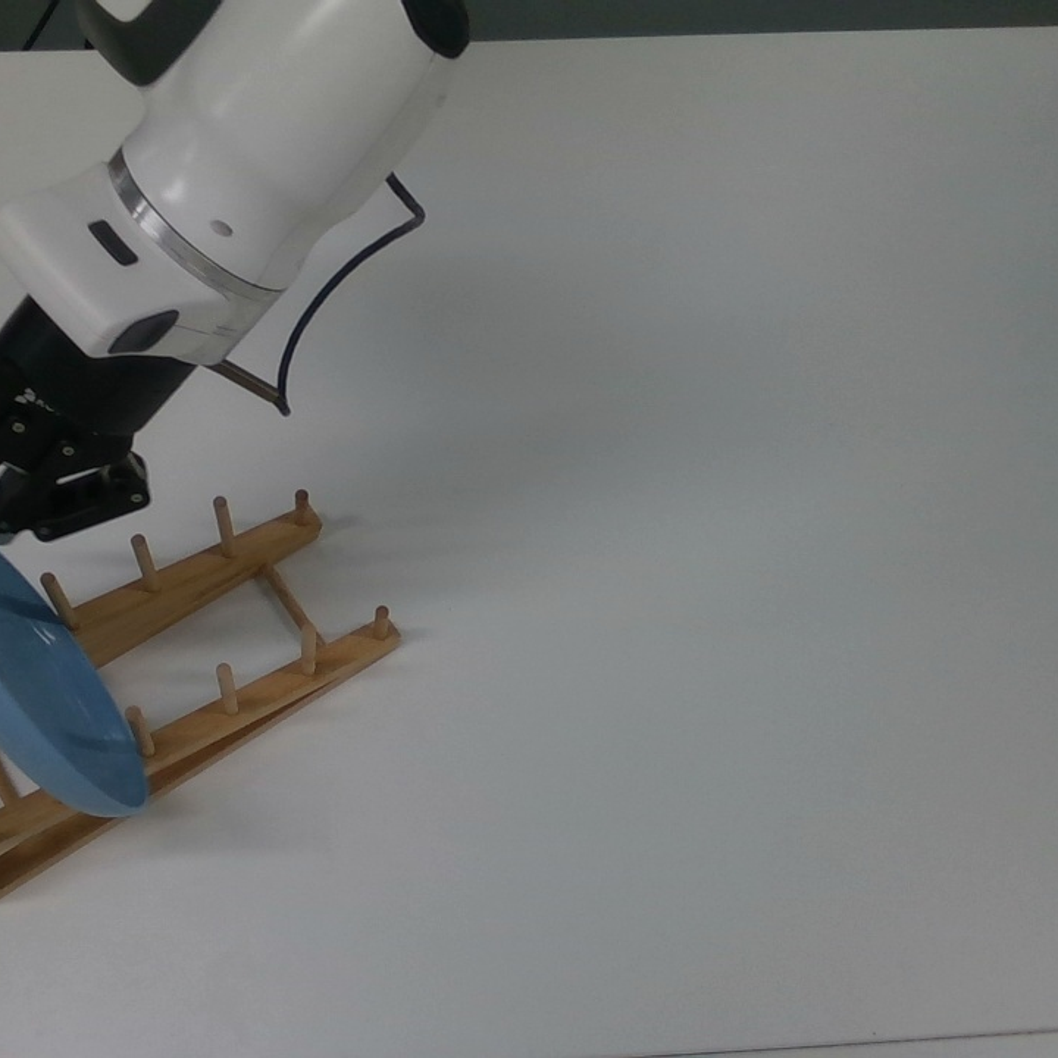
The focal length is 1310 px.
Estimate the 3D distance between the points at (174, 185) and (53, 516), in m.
0.192
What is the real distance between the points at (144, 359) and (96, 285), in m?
0.069
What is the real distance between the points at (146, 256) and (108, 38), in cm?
10.0
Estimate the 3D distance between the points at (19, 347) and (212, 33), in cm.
15.3
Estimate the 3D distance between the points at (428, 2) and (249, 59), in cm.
6.8
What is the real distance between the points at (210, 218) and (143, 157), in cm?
3.7
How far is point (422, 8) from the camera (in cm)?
46.9
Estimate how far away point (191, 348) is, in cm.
53.9
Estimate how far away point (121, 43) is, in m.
0.515
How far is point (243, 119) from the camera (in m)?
0.482
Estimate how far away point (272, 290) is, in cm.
53.6
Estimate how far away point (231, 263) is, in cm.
51.4
